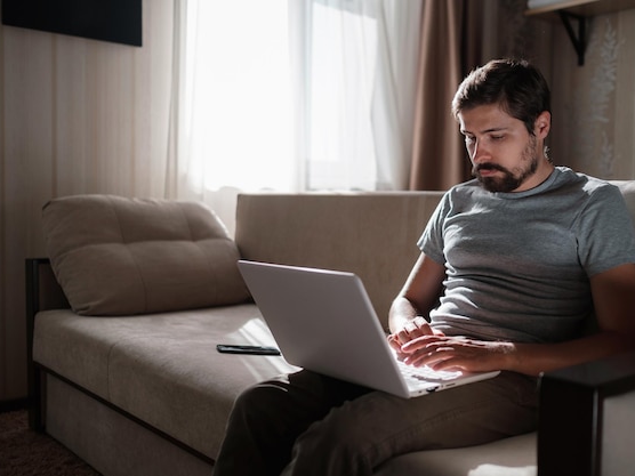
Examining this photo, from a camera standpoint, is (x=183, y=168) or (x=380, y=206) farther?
(x=183, y=168)

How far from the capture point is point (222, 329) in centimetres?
213

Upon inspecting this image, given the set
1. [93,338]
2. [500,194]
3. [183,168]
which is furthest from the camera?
[183,168]

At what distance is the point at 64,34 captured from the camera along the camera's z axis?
262 cm

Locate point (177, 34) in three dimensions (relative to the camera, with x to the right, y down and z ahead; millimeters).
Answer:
(-542, -787, 2821)

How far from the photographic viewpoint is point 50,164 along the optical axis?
2641 mm

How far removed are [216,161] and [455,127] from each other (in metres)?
1.21

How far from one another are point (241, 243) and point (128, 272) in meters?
0.52

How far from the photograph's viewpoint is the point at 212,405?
155cm

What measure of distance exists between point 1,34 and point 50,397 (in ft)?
4.08

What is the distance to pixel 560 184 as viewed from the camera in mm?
1418

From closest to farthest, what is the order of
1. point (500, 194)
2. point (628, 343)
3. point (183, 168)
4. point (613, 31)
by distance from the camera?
1. point (628, 343)
2. point (500, 194)
3. point (183, 168)
4. point (613, 31)

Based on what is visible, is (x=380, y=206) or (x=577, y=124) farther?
(x=577, y=124)

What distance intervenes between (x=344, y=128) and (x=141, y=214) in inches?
44.2

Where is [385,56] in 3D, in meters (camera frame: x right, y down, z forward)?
(0.32, -0.84, 3.38)

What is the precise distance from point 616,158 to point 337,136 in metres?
1.38

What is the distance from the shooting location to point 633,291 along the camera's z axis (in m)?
1.24

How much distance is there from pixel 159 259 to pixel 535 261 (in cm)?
142

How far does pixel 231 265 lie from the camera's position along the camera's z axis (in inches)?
101

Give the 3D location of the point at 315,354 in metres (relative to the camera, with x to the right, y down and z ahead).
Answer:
(0.00, 0.21, 1.28)

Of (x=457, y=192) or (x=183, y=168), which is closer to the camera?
(x=457, y=192)

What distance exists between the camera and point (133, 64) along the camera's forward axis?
279 centimetres

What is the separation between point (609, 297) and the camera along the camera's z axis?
1245mm
